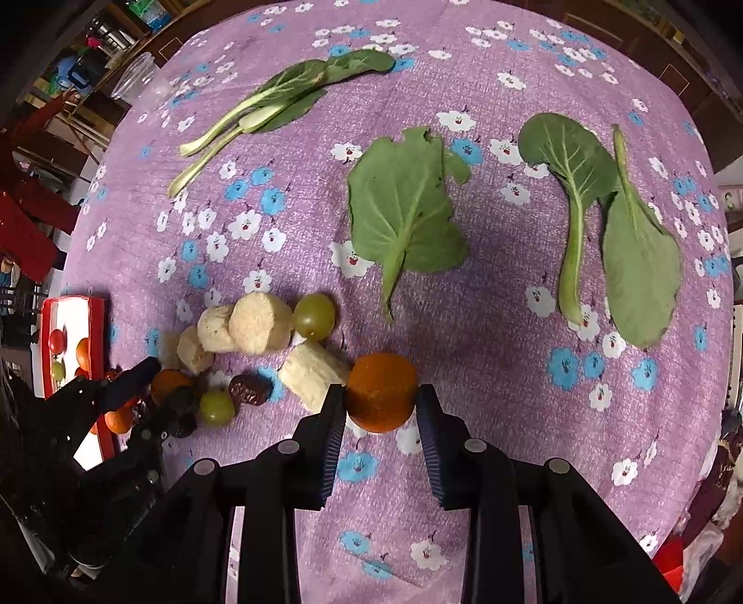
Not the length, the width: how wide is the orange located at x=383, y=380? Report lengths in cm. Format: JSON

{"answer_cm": 2.9}

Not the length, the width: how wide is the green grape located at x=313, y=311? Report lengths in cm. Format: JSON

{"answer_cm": 2.2}

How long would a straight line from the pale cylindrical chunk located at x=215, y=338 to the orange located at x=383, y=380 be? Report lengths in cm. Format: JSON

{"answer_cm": 10.5}

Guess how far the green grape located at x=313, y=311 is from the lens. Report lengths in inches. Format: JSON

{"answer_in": 5.8}

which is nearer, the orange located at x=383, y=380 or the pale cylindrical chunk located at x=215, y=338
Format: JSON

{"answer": "orange"}

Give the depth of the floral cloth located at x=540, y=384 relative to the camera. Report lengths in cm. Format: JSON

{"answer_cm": 14.6}

